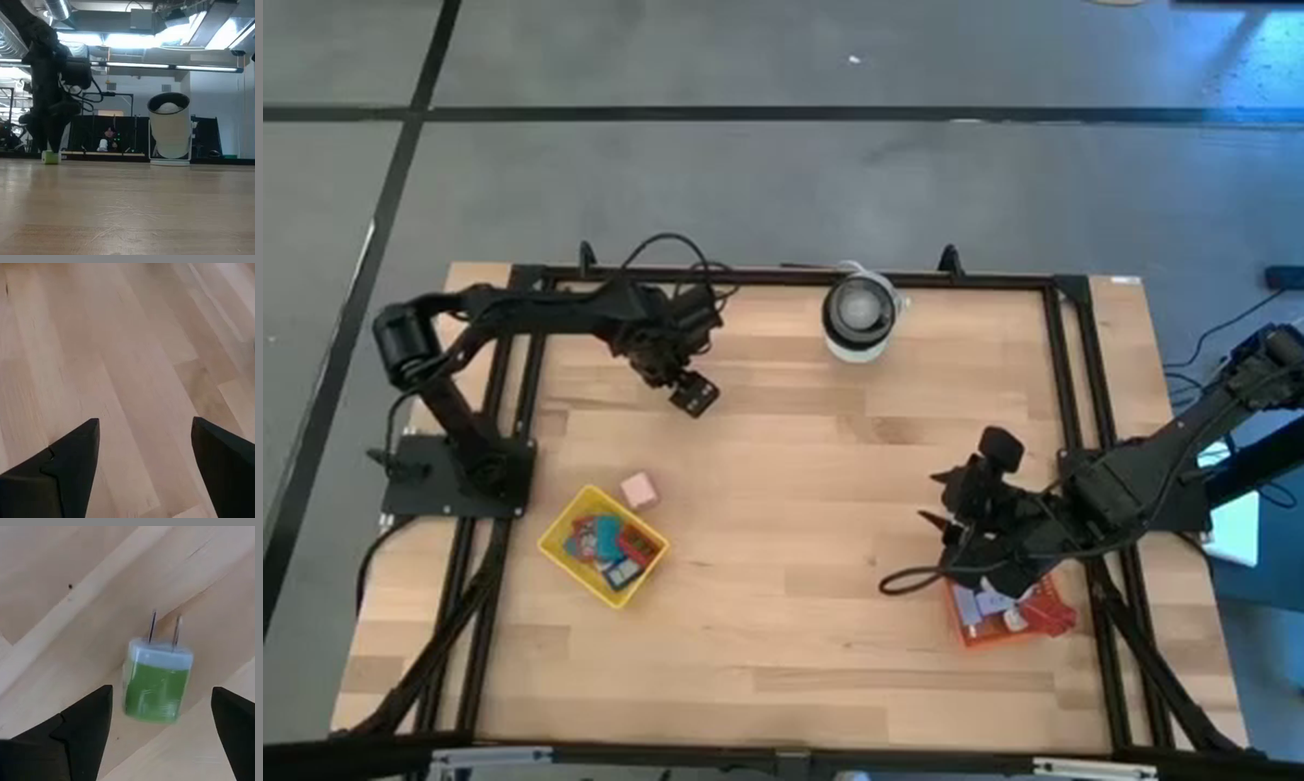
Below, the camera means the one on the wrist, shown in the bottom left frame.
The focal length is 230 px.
1. What's the distance from my viewpoint to the green plug at 158,683? Use cm.
10.8 cm.
2. Alignment to the green plug at 158,683, two components please: lateral and vertical. Use cm.
Left by 0.2 cm / up by 0.6 cm.
